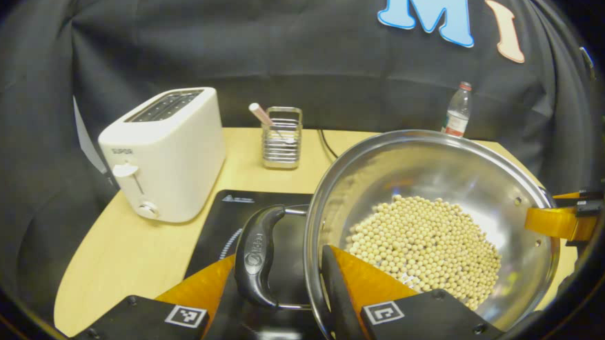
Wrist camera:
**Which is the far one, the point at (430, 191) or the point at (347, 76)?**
Probably the point at (347, 76).

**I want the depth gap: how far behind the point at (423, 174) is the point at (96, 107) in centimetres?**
It's 17.4 cm farther away.

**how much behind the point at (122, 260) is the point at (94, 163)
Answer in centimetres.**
Close to 29.2 cm.

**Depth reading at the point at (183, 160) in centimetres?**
Roughly 26.0 cm.

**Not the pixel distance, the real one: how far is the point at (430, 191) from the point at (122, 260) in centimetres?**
Around 45.0 cm, point to point.

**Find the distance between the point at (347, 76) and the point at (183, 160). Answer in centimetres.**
The distance is about 45.2 cm.

